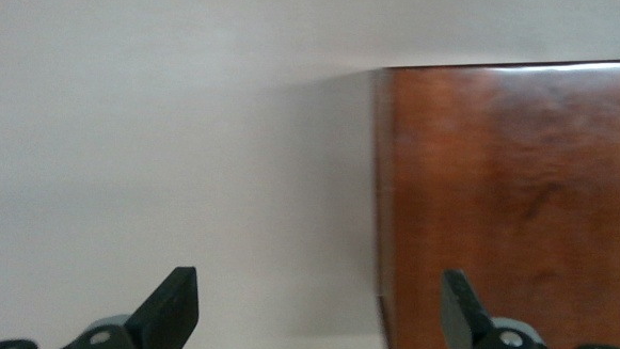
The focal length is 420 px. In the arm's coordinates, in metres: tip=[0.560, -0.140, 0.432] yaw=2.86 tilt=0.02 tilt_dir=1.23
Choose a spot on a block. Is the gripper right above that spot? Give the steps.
Block: at (515, 168)
Going straight down, the gripper lands at: (338, 145)
Gap right in the picture ≈ 0.172 m
Gap up in the picture ≈ 0.004 m
Picture right, in the arm's axes = (cos(yaw), sin(yaw)) = (cos(2.86), sin(2.86)) = (-0.961, 0.278)
Picture up, in the arm's axes = (-sin(yaw), cos(yaw)) = (-0.278, -0.961)
Move = gap right × picture right + gap up × picture up = 0.172 × (-0.961, 0.278) + 0.004 × (-0.278, -0.961) = (-0.166, 0.044) m
New position = tip + move = (0.560, -0.140) + (-0.166, 0.044) = (0.394, -0.096) m
Distance to move = √((-0.166)² + 0.044²) = 0.172 m
Lined up (within 0.02 m)? 0.172 ≥ 0.02, so no
